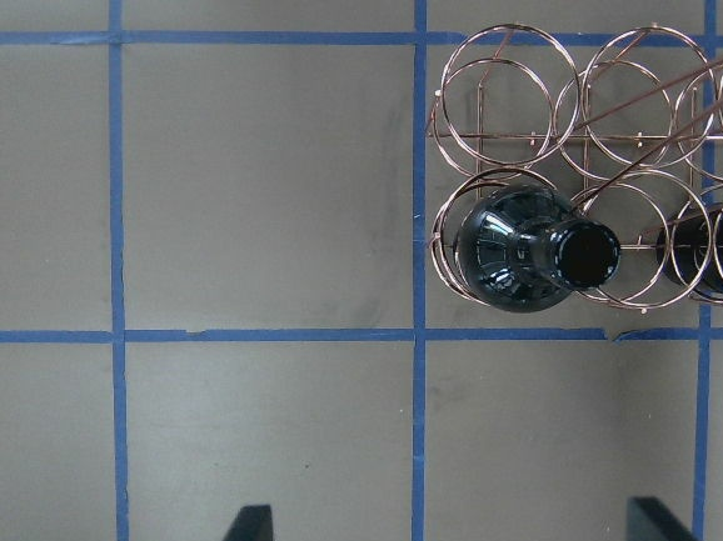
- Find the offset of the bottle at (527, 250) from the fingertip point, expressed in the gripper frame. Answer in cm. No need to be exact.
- 5 centimetres to the right, then 7 centimetres up, then 12 centimetres forward.
